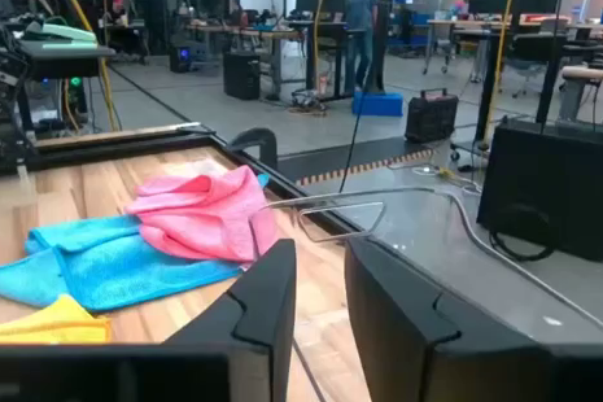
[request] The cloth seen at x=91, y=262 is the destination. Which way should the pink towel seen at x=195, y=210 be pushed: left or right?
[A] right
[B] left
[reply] B
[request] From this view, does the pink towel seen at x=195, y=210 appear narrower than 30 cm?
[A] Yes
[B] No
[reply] A
